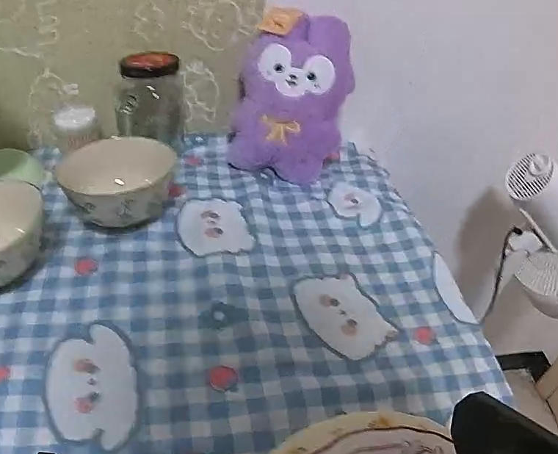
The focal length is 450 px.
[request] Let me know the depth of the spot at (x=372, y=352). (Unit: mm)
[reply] 375 millimeters.
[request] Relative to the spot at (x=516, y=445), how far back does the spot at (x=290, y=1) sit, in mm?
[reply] 475 millimeters.
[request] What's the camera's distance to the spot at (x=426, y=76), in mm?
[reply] 657 millimeters.
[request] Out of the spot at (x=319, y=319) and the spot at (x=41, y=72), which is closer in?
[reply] The spot at (x=319, y=319).
